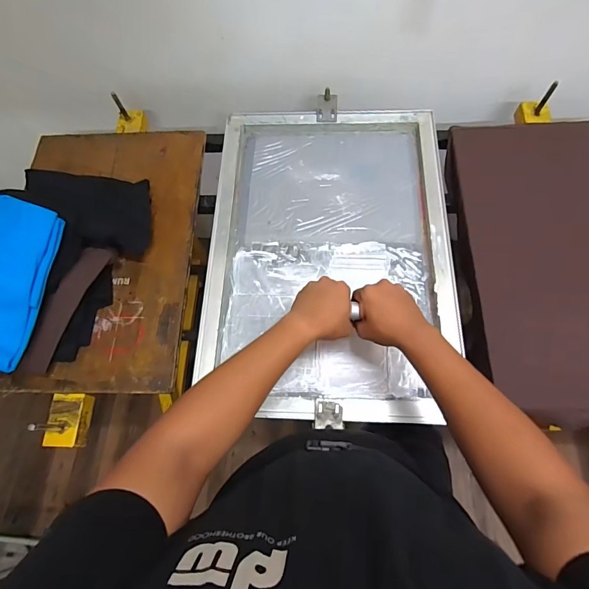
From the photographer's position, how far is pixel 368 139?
82.9 cm

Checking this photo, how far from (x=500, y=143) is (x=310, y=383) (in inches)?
27.93

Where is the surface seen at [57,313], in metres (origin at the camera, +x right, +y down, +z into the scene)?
(-0.447, 0.036, 0.692)

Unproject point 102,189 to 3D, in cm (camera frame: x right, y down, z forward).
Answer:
(-36.1, -19.8, 69.0)

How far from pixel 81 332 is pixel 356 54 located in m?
1.028

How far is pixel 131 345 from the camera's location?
0.697m

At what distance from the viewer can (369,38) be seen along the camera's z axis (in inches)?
40.28

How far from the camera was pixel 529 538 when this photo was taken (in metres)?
0.333

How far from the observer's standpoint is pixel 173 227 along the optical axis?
78.3 cm

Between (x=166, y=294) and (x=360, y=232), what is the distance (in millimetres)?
410

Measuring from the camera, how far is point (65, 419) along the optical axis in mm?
672

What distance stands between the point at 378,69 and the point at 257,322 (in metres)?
0.852

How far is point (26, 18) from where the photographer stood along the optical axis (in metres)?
1.097

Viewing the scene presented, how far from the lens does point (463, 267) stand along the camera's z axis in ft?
2.641

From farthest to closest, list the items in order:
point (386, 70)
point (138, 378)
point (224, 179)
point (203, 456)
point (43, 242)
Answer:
1. point (386, 70)
2. point (224, 179)
3. point (138, 378)
4. point (43, 242)
5. point (203, 456)

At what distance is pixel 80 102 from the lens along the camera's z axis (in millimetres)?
1303

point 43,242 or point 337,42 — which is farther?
point 337,42

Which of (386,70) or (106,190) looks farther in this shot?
(386,70)

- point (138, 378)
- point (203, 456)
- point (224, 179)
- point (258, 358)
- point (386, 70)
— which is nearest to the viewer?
point (203, 456)

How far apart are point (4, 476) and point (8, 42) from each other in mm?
1555

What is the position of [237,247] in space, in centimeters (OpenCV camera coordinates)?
(-11.6, -9.6, 75.0)

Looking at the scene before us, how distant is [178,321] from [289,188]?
1.205 feet

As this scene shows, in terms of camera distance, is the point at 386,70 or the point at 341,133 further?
the point at 386,70
